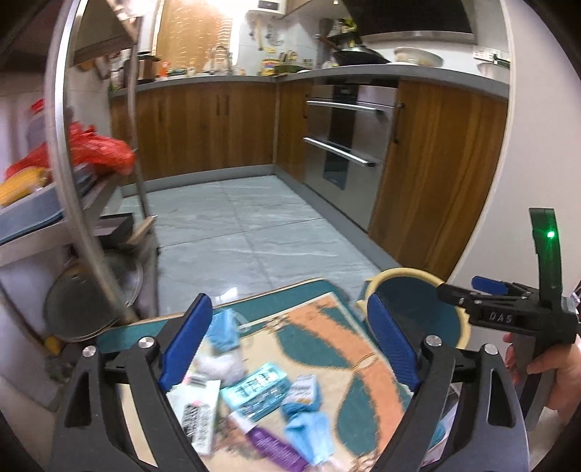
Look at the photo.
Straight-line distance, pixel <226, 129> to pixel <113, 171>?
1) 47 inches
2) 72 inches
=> 1
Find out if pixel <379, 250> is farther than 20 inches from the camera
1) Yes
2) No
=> 1
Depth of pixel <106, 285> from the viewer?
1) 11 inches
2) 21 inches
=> 1
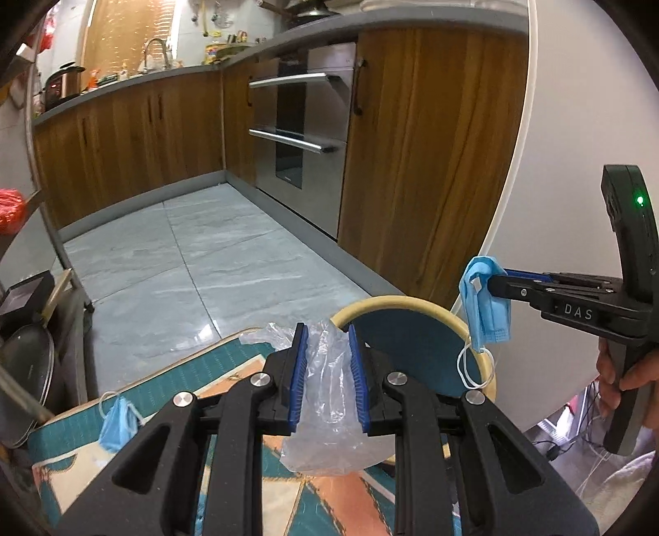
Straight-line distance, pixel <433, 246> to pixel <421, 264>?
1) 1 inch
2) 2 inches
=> 2
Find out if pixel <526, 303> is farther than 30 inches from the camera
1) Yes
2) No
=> 2
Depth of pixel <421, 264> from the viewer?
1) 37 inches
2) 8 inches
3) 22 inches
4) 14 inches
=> 3
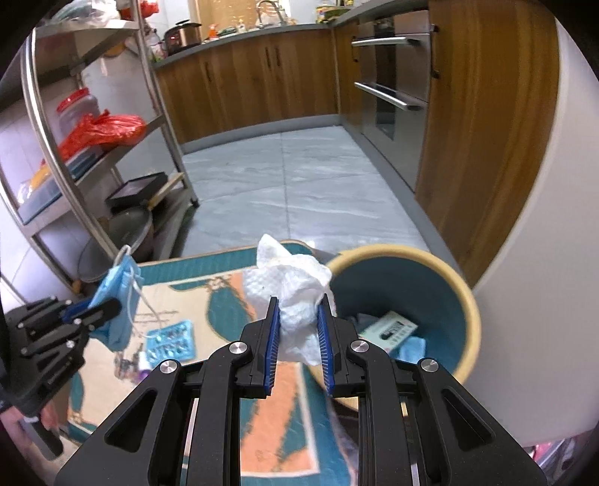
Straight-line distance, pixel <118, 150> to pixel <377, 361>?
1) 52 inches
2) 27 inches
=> 2
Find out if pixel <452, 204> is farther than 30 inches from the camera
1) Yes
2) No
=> 2
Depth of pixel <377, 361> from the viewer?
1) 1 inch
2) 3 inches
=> 2
